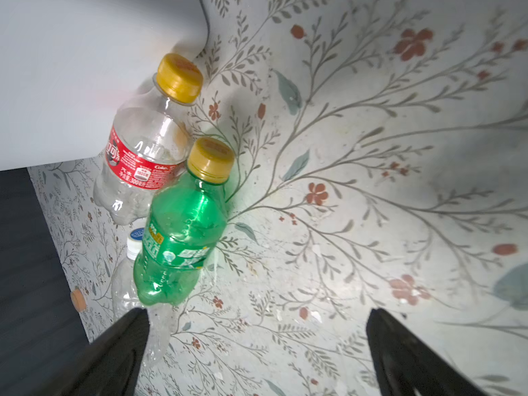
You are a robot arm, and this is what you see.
- In the picture, does the path from the red label @ (142, 173) to the teal label @ (166, 251) go down or up?
= down
- In the camera's frame, what displacement brings the teal label @ (166, 251) to where the green bottle @ (187, 220) is? Give left/right, up/down and forward/back. Answer in inches. Roughly is fine. Count right and up and forward as positive.
= (1, 1, 0)
- Quick check: is the green bottle @ (187, 220) more than 5 in wide? (yes/no)
= no
